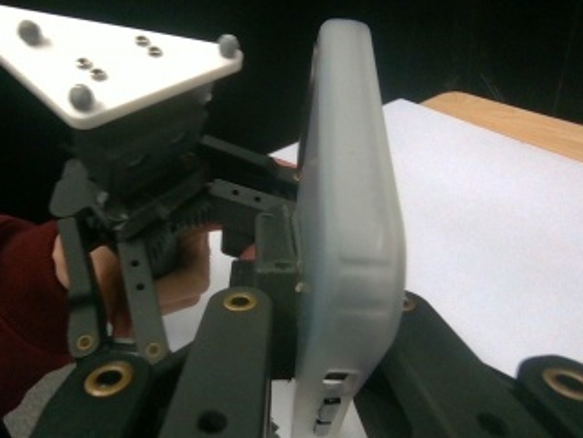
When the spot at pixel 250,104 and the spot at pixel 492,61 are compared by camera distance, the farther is the spot at pixel 492,61.
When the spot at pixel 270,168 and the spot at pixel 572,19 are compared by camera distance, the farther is the spot at pixel 572,19.
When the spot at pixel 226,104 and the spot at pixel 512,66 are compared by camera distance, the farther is the spot at pixel 512,66.
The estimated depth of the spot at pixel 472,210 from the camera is 379 mm.
